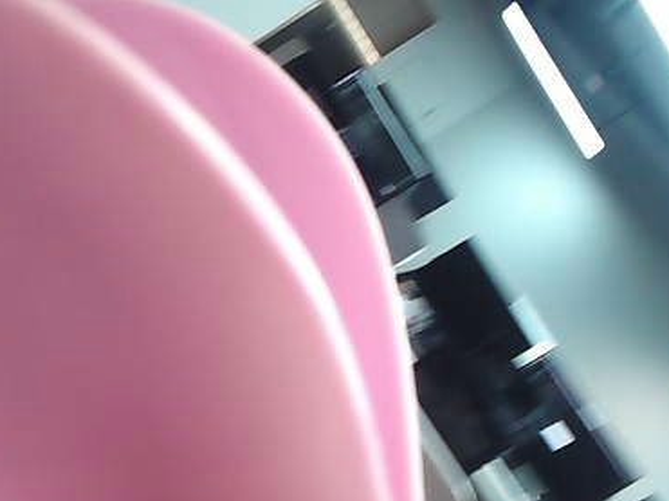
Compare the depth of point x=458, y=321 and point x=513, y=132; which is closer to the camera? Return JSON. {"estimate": "point x=458, y=321"}
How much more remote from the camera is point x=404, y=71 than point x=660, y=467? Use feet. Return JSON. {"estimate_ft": 5.3}
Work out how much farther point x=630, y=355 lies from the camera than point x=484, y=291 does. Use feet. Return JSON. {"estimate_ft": 4.0}
